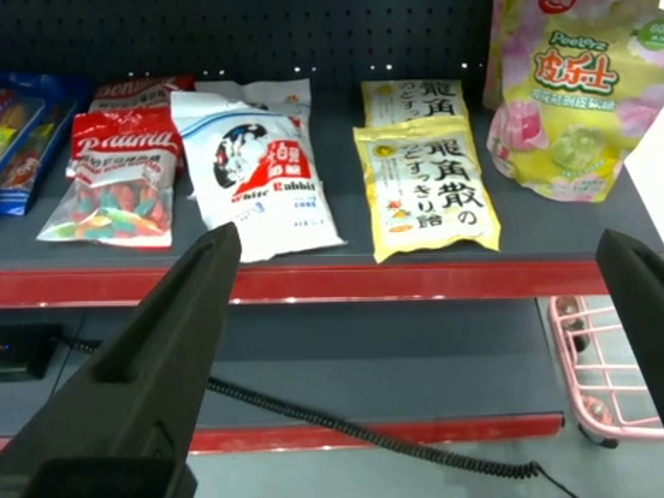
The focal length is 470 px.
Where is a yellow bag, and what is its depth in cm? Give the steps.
Pixel: (431, 204)
Edge pixels: (366, 198), (481, 181)
Size in the image = √((481 − 366)² + (198 − 181)²) = 116 px
Physical size ≈ 12.2 cm
Distance from the camera = focal length × physical size ÷ size in the image = 470 × 12.2 ÷ 116 = 49.4 cm
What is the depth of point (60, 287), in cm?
44.4
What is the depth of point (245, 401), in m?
0.745
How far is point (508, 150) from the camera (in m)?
0.502
